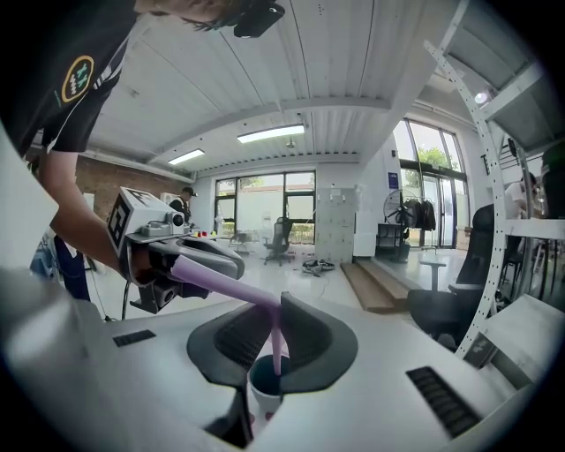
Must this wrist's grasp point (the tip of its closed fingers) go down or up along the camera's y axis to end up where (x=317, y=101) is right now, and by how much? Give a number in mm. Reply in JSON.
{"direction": "up", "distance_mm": 1854}

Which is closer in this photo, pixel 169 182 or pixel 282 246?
pixel 282 246

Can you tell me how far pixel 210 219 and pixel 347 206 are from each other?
13.269 feet

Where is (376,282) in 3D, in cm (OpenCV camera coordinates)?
(142.1, 88.0, 167.2)

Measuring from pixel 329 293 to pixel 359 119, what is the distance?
3032 millimetres

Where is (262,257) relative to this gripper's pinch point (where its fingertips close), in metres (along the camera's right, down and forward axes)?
(-0.523, 0.838, 3.437)

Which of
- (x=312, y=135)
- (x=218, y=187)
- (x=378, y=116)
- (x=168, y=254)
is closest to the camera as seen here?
(x=168, y=254)

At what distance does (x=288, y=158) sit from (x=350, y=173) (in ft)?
5.675

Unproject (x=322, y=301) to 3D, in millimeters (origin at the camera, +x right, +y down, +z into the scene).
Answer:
(529, 1005, 1564)

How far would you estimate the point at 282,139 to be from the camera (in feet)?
8.789

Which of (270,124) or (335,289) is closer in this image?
(335,289)

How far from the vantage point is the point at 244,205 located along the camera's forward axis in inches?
160.49

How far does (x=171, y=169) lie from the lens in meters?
3.267

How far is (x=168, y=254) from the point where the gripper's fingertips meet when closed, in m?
0.126

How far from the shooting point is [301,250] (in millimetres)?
3432

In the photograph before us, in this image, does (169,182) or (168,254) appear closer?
(168,254)

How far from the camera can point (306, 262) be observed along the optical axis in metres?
2.924

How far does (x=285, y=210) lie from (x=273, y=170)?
1.240m

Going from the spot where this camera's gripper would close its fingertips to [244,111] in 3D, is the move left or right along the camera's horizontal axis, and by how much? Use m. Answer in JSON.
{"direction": "left", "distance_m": 0.604}

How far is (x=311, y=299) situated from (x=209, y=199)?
4137 millimetres

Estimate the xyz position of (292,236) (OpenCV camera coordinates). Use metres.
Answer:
(0.300, 0.331, 3.784)

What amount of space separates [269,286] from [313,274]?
91.5cm

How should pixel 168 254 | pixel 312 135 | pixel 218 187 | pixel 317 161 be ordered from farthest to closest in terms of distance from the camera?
pixel 218 187
pixel 317 161
pixel 312 135
pixel 168 254

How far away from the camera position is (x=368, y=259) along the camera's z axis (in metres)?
2.625

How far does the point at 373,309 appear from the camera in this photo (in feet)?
3.896

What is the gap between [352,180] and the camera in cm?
315.2

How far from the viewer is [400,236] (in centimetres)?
223.7
